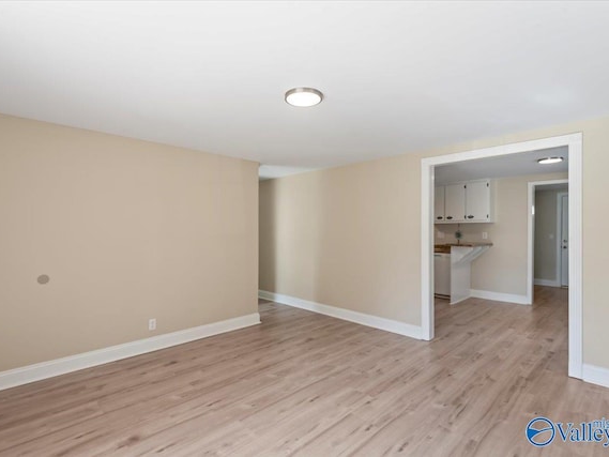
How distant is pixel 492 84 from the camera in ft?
7.39

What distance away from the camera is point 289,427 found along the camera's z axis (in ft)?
7.31

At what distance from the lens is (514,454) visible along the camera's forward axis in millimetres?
1995

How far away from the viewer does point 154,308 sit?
3638mm

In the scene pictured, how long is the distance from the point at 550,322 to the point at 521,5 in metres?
4.73

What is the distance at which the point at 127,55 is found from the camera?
182 cm

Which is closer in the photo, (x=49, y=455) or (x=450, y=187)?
(x=49, y=455)

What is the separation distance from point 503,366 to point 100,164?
4483 mm

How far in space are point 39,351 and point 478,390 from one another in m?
3.85

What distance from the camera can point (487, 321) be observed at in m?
4.81

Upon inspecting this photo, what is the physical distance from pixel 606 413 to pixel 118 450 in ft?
11.0

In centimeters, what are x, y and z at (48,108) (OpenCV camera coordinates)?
(-209, -98, 261)

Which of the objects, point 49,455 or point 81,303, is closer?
point 49,455

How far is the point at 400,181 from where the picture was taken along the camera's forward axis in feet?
14.1

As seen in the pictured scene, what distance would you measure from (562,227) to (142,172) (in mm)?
8437

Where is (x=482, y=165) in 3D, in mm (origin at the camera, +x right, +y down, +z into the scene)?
(2651, -944, 4983)

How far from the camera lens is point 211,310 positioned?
13.7ft

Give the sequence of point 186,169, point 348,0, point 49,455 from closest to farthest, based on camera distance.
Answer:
point 348,0
point 49,455
point 186,169

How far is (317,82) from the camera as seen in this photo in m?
2.20

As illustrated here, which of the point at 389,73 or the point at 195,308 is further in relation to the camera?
the point at 195,308

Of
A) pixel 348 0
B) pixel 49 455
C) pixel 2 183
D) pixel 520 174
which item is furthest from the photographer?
pixel 520 174

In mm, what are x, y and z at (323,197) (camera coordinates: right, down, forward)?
(303, -499, 5282)

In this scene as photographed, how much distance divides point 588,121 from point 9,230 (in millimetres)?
5135
